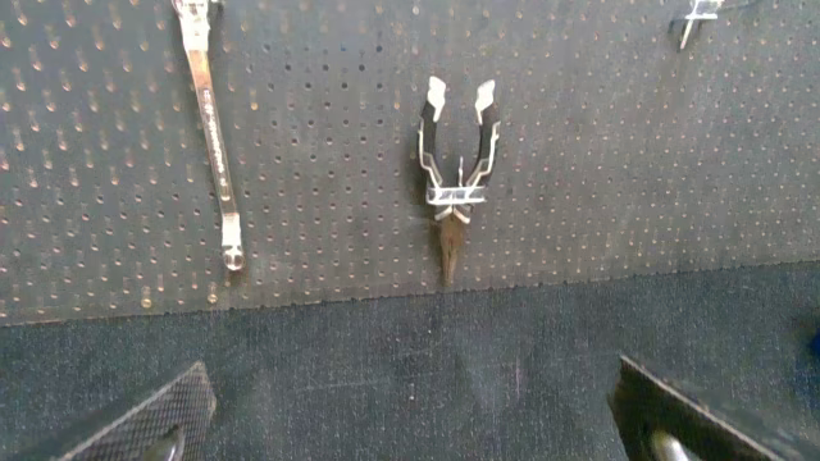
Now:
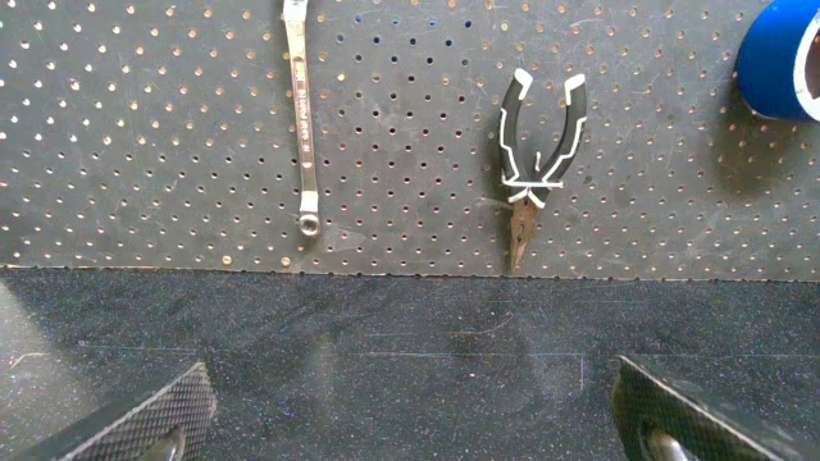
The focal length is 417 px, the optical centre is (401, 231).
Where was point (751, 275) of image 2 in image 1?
[663, 269]
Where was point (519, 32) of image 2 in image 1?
[430, 56]
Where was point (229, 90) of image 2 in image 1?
[132, 124]
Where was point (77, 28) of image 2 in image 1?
out of view
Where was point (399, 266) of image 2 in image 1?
[333, 293]
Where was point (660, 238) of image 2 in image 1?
[581, 242]
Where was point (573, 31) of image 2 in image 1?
[480, 53]
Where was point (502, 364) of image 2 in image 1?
[441, 383]
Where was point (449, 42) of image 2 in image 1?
[362, 67]
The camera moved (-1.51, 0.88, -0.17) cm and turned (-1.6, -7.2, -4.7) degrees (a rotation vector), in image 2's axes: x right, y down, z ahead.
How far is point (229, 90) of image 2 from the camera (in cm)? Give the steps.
Same point in image 1: (132, 124)
Lens distortion: small
With the camera's turn undone = (132, 124) rotated by (1.6, 7.2, 4.7) degrees = (208, 101)
Disparity in x = 208 - 229 = -21 px
Pixels from centre = 208 - 401 = -193 px
Depth = (focal length * move right - pixels from centre * move ahead) / disparity = (417 * (-1.51) - (-193) * (-0.17)) / (-21) = (-629.67 - 32.81) / (-21) = -662.48 / (-21) = 31.5 cm
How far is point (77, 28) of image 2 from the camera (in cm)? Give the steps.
Same point in image 1: out of view, so can't triangulate
Estimated depth ≈ 28.7 cm
